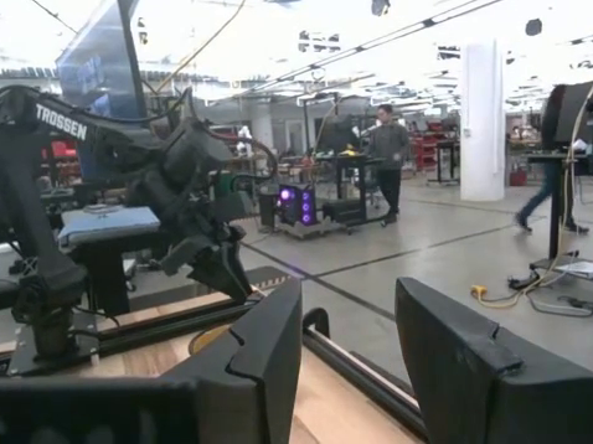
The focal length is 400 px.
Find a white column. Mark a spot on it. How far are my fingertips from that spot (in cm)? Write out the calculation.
Where the fingertips would meet: pixel (349, 291), depth ~ 10.9 cm
White column: pixel (480, 55), depth ~ 557.7 cm
Forward = object depth - fingertip depth = 557.7 - 10.9 = 546.8 cm
Right of the fingertips ~ 236.8 cm
Down from the fingertips ~ -235.6 cm
Straight-line distance = sqrt(forward**2 + right**2 + down**2) = sqrt(546.8**2 + 236.8**2 + (-235.6)**2) = 640.8 cm
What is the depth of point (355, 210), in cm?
535.8
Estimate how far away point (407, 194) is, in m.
7.16
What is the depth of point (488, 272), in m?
3.60
